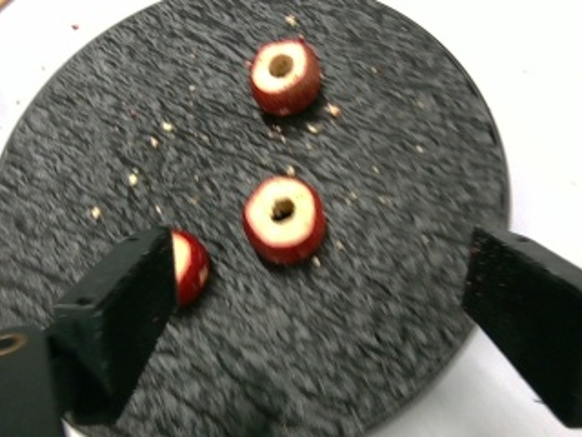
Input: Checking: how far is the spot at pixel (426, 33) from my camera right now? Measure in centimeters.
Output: From the viewpoint of this photo, the spot at pixel (426, 33) is 17cm away.
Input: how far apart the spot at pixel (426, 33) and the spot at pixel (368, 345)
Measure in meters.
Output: The spot at pixel (426, 33) and the spot at pixel (368, 345) are 0.13m apart.
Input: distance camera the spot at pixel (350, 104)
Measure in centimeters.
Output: In this image, the depth of the spot at pixel (350, 104) is roughly 17cm.
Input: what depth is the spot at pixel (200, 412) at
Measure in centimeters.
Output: From where the picture was taken, the spot at pixel (200, 412) is about 13cm away.
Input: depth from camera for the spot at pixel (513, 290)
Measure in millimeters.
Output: From the lens, the spot at pixel (513, 290) is about 80mm away.
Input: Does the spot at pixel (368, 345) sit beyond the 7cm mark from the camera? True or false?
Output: true
